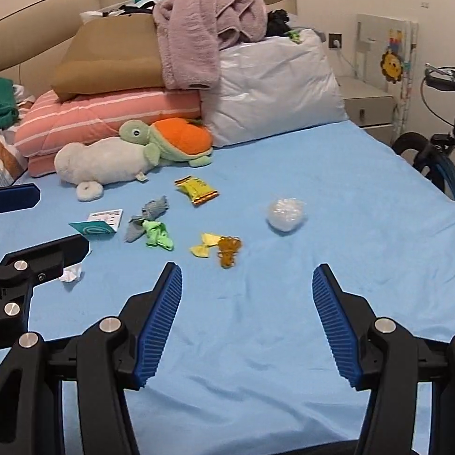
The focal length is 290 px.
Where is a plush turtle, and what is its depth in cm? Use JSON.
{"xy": [175, 140], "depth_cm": 73.1}
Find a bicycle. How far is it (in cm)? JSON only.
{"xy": [436, 163], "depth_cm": 89.2}
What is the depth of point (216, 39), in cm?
73.4
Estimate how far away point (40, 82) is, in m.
0.986
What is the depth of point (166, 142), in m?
0.727
